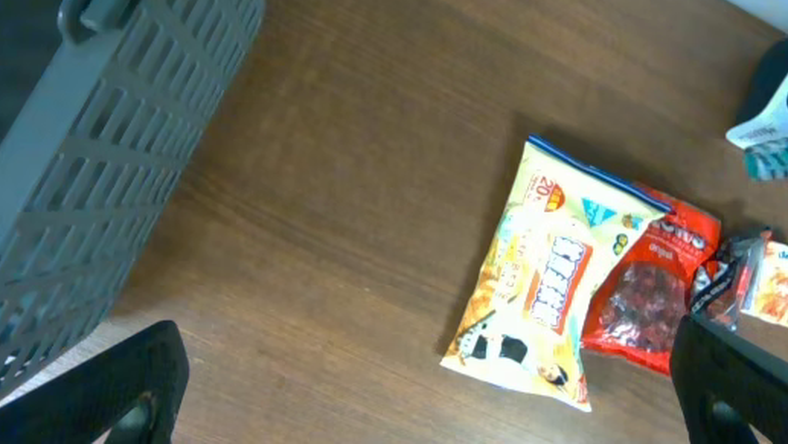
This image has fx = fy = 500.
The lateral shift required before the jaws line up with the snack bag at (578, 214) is 126 mm to the right.
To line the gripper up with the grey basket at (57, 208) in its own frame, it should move 179 mm to the left and 47 mm down.
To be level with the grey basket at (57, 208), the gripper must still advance 131 mm.
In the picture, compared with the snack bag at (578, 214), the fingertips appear lower.
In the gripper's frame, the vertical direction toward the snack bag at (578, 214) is down.
